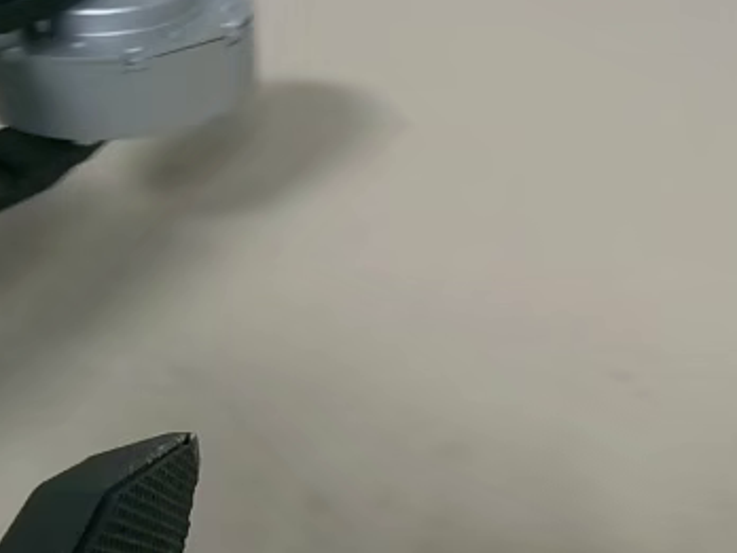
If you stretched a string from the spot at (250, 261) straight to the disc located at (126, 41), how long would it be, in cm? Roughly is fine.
Just about 8cm.
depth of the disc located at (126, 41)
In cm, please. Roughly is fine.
The camera is 28cm from the disc located at (126, 41).
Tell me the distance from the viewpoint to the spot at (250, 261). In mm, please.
Depth: 293mm.
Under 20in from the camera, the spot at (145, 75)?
yes
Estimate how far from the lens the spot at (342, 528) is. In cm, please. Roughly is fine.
That's 20cm.
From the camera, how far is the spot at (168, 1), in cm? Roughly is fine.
I'd estimate 28cm.
